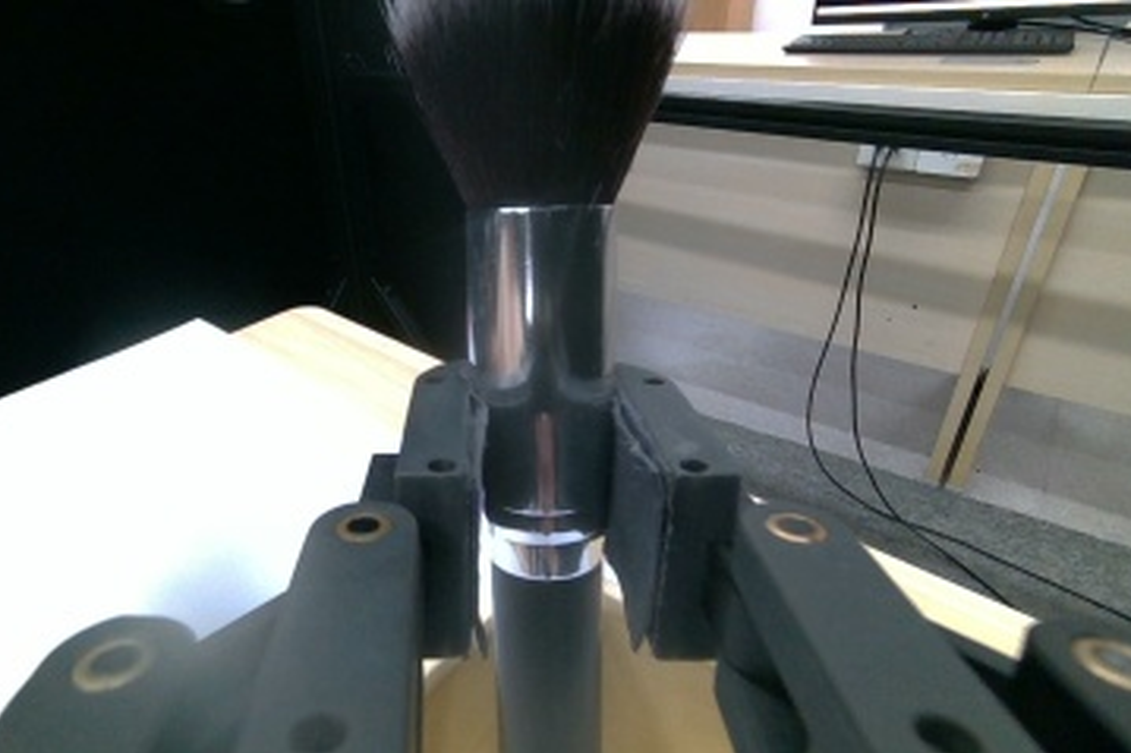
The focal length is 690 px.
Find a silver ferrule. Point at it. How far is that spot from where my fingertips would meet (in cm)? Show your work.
Where the fingertips would meet: pixel (531, 416), depth ~ 11.2 cm
Silver ferrule: pixel (540, 259), depth ~ 8.1 cm
Ahead = object depth - fingertip depth = 8.1 - 11.2 = -3.1 cm
Right of the fingertips ~ -0.1 cm
Down from the fingertips ~ -2.0 cm
Straight-line distance = sqrt(ahead**2 + right**2 + down**2) = sqrt((-3.1)**2 + (-0.1)**2 + (-2.0)**2) = 3.7 cm
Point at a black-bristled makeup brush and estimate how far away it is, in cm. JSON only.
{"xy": [537, 70], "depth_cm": 7.5}
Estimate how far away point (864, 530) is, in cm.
126.5
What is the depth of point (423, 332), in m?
1.490
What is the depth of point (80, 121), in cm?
106.0
